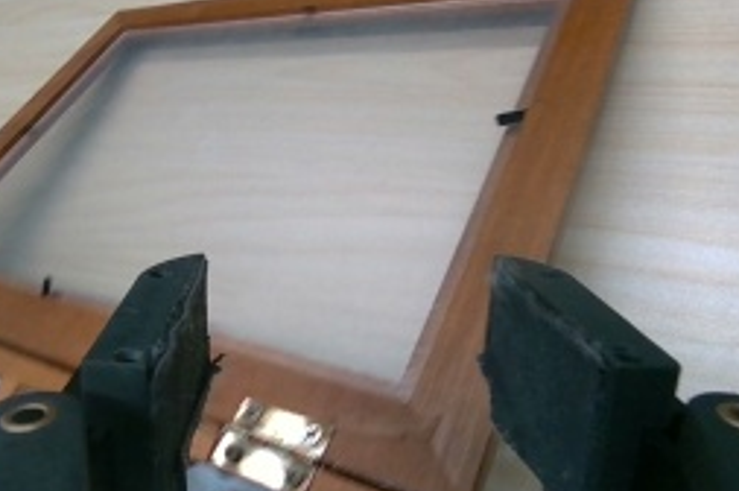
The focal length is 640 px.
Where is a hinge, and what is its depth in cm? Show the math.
Position in the image: (270, 445)
Opposite edges: (257, 479), (286, 409)
Apparent span = sqrt((286 - 257)**2 + (479 - 409)**2) = 76 px
Actual span ~ 1.6 cm
Distance = focal length * actual span / apparent span = 640 * 1.6 / 76 = 13.5 cm
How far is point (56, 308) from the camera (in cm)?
19.4
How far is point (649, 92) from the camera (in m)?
0.198
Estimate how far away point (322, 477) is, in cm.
12.7
